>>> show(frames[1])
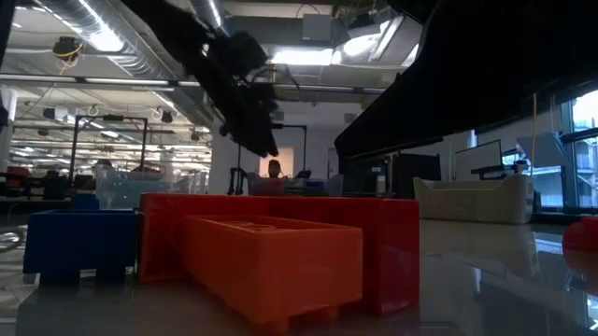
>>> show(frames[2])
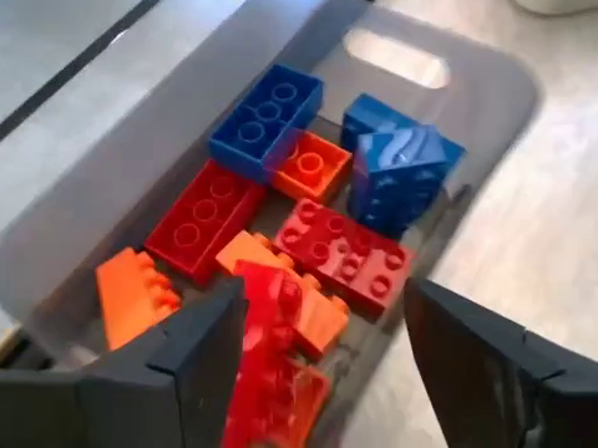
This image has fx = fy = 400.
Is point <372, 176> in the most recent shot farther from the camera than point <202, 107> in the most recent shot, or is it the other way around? Point <202, 107> in the most recent shot lies farther out.
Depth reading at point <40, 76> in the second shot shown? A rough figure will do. Approximately 50 inches.
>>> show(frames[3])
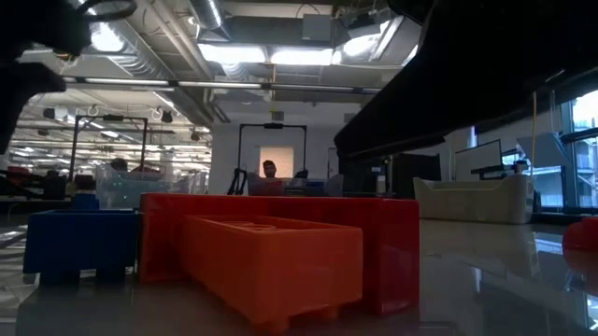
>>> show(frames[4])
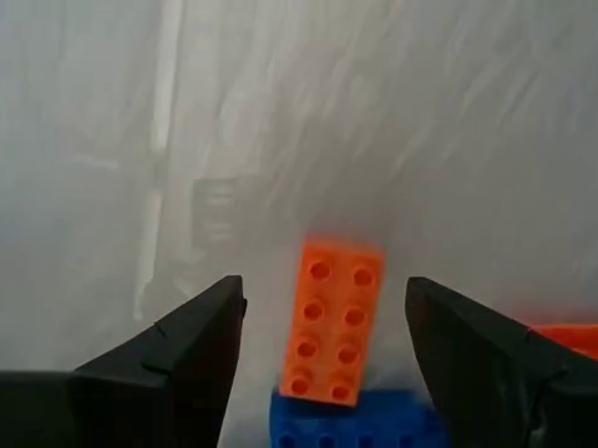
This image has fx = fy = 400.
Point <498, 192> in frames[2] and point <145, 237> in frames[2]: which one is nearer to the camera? Point <145, 237> in frames[2], it seems.
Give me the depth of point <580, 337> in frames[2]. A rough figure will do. 8 inches.
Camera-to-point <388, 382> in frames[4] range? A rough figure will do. It's 7 inches away.
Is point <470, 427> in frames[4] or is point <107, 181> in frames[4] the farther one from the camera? That's point <107, 181> in frames[4].
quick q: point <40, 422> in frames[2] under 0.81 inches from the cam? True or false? False
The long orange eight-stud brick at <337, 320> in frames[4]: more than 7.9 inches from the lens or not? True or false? False
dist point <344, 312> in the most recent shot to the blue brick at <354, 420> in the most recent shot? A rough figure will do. Approximately 2 inches.
